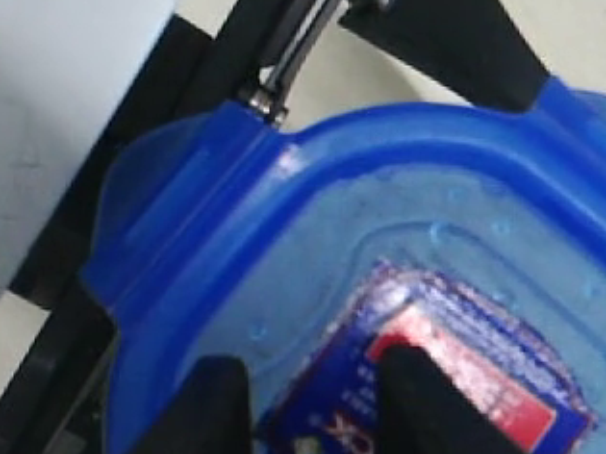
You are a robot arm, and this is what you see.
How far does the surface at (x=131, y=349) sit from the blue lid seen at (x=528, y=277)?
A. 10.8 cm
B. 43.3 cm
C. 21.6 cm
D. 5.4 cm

D.

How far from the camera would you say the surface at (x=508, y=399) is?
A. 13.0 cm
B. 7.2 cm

A.

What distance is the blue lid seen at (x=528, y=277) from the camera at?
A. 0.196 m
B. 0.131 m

B.

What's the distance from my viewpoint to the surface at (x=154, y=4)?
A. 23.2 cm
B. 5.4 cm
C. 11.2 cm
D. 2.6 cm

C.

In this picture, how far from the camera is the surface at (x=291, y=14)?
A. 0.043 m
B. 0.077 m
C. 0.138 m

C.

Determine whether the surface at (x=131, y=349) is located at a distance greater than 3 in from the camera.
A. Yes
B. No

A.

